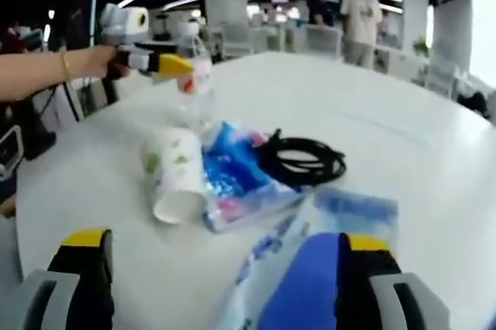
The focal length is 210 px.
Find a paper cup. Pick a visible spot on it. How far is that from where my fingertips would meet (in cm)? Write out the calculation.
Where the fingertips would meet: pixel (239, 227), depth ≈ 12.8 cm
Paper cup: pixel (171, 163), depth ≈ 18.6 cm
Forward = object depth - fingertip depth = 18.6 - 12.8 = 5.8 cm
Right of the fingertips ≈ -5.8 cm
Down from the fingertips ≈ -3.7 cm
Total distance = sqrt(forward^2 + right^2 + down^2) = sqrt(5.8^2 + (-5.8)^2 + (-3.7)^2) = 9.0 cm
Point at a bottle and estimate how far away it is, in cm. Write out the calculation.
Pixel: (196, 86)
Edges: (177, 80), (211, 78)
Apparent size = sqrt((211 - 177)^2 + (80 - 78)^2) = 34 px
Real size ≈ 5.5 cm
Distance from the camera = focal length * real size / apparent size = 210 * 5.5 / 34 = 34.0 cm
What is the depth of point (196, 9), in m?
4.555
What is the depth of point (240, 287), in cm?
12.5
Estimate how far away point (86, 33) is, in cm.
41.4
